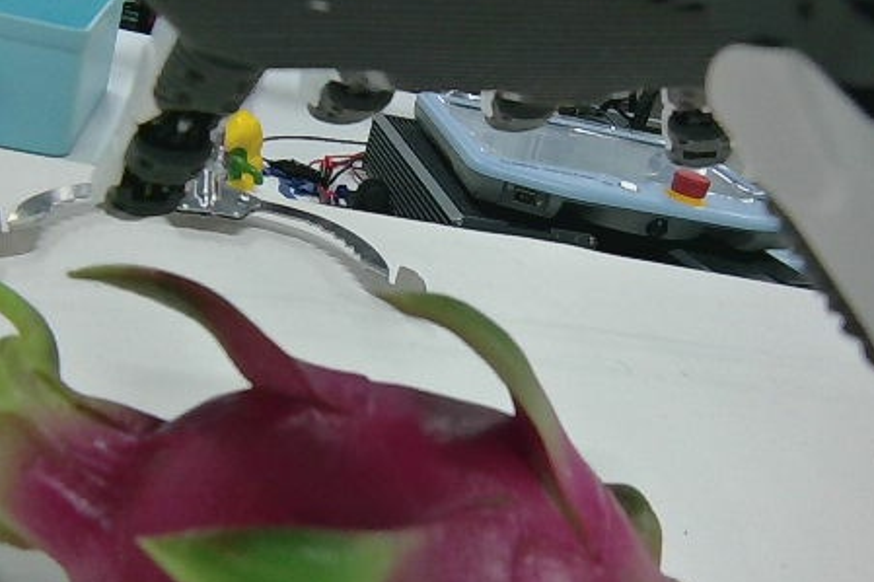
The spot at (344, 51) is seventeen centimetres above the table.
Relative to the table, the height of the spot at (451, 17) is eighteen centimetres.
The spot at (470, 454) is ten centimetres above the table.
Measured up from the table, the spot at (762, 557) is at zero centimetres.
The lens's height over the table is nineteen centimetres.
